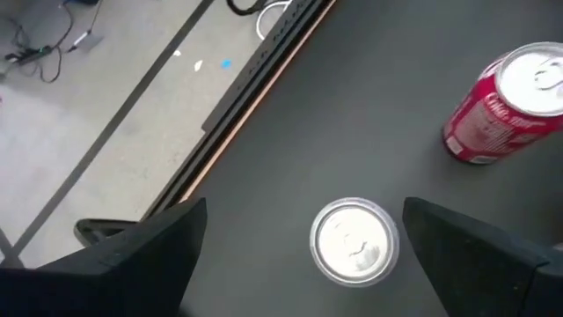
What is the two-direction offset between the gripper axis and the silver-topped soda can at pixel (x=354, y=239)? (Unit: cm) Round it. 4cm right; 6cm down.
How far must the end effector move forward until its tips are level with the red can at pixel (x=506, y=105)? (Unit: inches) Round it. 4in.
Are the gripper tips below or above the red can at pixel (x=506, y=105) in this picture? Below.
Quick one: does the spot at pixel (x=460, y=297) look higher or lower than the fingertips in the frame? Lower.
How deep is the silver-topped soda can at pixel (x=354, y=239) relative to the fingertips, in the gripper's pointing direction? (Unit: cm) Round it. 7cm.
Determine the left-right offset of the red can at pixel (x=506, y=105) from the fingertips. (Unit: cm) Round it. 14cm right.
